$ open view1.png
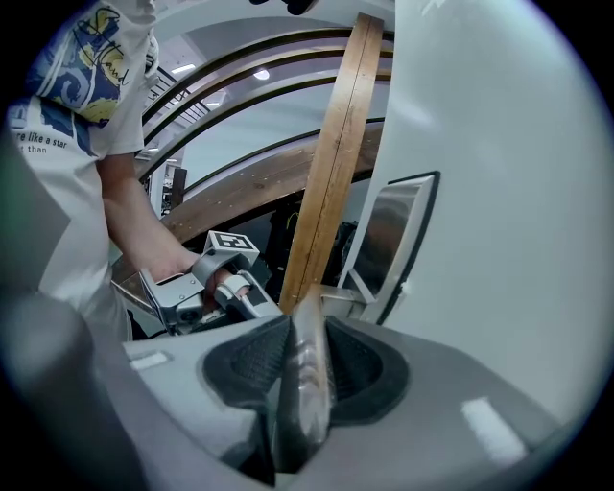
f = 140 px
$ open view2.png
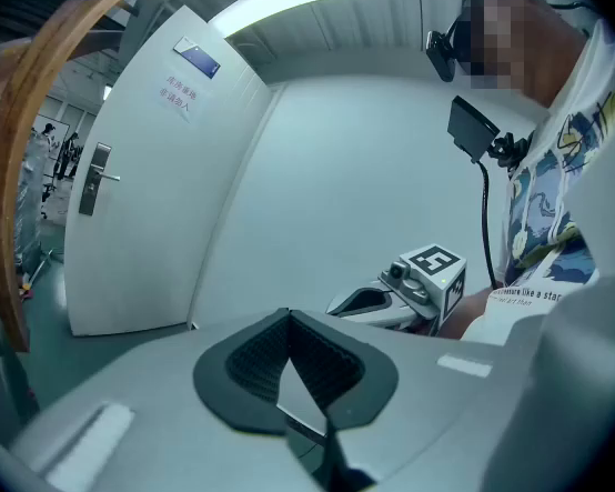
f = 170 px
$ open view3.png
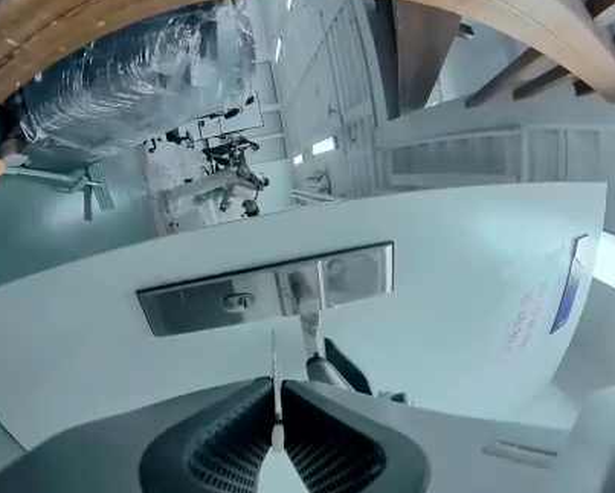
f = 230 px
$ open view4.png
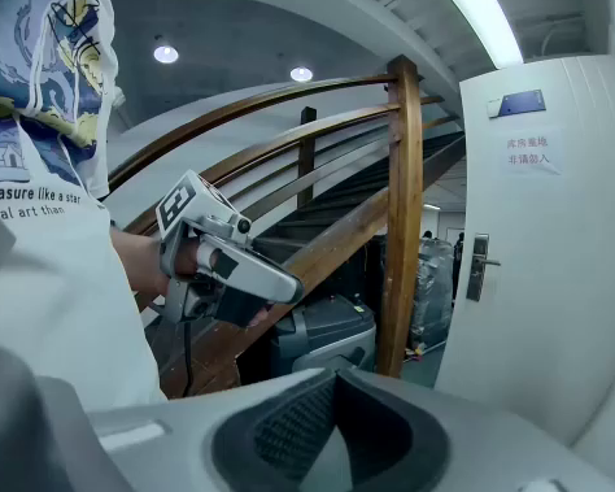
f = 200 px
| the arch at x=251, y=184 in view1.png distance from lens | 23 inches |
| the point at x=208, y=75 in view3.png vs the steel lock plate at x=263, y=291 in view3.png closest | the steel lock plate at x=263, y=291 in view3.png |
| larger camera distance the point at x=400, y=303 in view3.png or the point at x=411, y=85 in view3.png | the point at x=411, y=85 in view3.png |
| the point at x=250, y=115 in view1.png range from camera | 58 inches |
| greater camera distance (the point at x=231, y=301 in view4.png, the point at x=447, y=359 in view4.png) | the point at x=447, y=359 in view4.png |
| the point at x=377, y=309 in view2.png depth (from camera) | 8 inches |
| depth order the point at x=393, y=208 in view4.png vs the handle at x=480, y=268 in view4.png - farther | the point at x=393, y=208 in view4.png |
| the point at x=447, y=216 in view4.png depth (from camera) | 179 inches |
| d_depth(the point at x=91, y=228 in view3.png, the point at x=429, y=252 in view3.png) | 28 inches |
